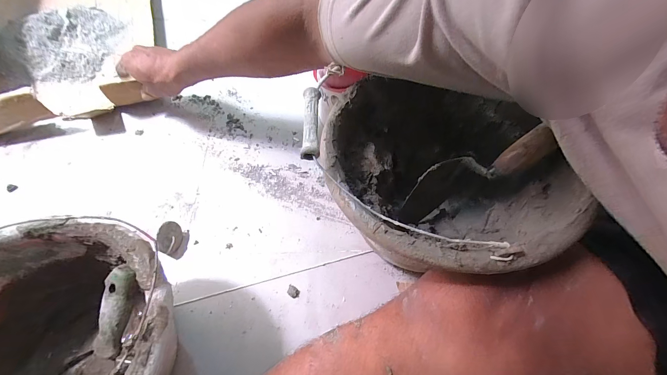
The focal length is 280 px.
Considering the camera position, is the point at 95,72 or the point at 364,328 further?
the point at 95,72

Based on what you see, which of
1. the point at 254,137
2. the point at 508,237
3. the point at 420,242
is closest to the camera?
the point at 420,242

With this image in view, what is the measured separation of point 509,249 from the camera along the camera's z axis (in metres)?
0.23

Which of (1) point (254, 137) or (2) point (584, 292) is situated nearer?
(2) point (584, 292)

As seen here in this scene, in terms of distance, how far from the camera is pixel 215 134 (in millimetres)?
527

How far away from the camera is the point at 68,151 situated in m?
0.49

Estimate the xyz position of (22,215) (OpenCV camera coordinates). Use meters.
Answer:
(-0.484, 0.043, 0.435)

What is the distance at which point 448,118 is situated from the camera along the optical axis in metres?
0.41

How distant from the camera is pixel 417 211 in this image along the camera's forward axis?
0.43m

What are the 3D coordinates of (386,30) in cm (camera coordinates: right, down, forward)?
(4.3, -12.8, 22.8)

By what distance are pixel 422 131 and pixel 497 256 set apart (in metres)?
0.23

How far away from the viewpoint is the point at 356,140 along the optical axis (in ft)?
1.19

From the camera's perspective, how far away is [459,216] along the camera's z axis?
0.44 metres

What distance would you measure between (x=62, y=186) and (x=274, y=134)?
1.182ft

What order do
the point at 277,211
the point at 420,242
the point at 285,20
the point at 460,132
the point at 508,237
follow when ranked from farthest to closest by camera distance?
the point at 277,211
the point at 460,132
the point at 508,237
the point at 285,20
the point at 420,242

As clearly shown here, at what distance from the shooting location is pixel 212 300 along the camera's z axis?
0.39m

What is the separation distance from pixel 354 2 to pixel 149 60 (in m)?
0.35

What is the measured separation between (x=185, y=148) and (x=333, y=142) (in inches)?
13.51

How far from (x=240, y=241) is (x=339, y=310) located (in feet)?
0.59

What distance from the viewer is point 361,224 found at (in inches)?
10.22

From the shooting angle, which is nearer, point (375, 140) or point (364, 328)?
point (364, 328)

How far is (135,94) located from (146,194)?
19.1 cm

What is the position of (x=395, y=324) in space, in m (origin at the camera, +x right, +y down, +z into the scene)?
(0.063, 0.140, 0.285)
